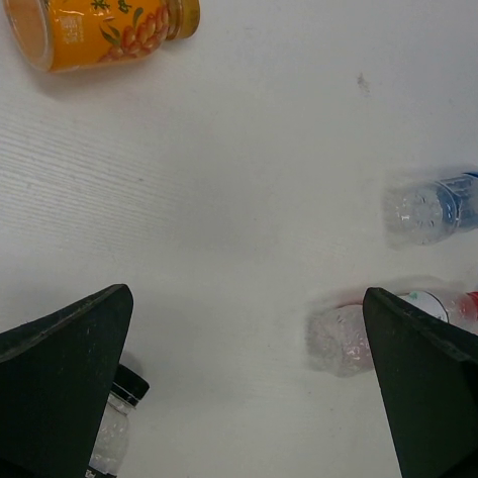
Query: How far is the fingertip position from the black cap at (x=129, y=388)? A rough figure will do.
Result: ~7 inches
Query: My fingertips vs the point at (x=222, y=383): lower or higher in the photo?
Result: higher
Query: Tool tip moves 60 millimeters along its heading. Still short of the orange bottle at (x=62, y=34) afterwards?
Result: yes
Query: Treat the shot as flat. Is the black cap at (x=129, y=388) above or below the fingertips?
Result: below
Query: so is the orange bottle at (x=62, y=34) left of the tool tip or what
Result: yes
